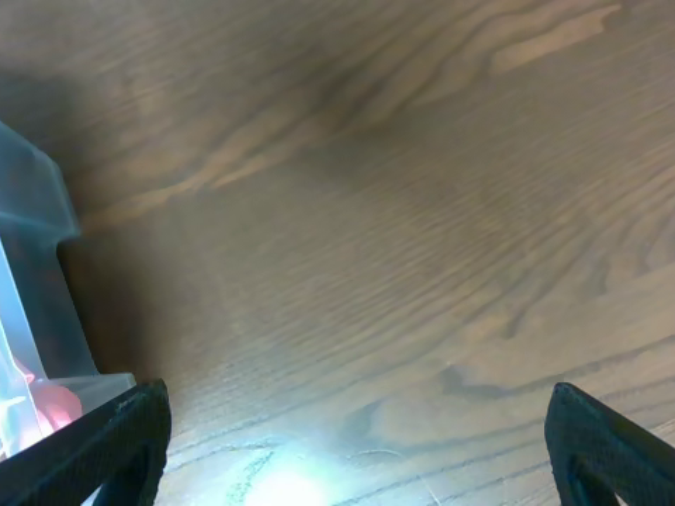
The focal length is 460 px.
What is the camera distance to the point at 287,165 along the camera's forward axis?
0.333m

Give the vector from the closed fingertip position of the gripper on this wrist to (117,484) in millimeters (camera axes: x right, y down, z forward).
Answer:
(-44, 8, -10)

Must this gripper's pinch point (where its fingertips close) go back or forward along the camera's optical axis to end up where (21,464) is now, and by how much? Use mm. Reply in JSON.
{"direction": "back", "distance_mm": 32}

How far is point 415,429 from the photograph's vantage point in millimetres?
310

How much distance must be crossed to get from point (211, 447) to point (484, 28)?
14.39 inches

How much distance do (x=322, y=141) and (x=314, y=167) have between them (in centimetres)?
2.1

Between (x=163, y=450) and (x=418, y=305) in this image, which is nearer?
(x=163, y=450)

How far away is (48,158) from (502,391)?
36.0 centimetres

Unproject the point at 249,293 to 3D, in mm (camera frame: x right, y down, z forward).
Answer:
(-61, 28, 321)

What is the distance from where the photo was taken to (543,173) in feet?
1.090

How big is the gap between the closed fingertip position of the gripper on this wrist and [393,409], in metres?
0.231

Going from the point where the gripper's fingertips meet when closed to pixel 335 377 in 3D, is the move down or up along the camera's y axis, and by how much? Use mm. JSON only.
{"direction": "down", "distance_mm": 51}

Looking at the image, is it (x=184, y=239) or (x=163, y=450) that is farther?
(x=184, y=239)

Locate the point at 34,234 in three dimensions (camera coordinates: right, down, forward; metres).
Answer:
(-0.185, -0.012, 0.285)

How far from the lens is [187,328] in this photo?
31.8 cm

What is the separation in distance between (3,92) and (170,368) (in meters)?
0.237

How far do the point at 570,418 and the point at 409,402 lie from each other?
0.239m

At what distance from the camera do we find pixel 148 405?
90 mm

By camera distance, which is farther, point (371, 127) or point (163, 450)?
point (371, 127)

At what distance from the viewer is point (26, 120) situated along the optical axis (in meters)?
0.337

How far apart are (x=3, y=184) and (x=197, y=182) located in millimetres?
115

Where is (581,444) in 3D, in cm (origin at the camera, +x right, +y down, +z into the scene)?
(4.4, 3.4, 7.9)

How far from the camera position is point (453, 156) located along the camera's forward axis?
0.334m

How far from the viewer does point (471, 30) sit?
0.347 meters

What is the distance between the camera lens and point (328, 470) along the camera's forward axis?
307 mm
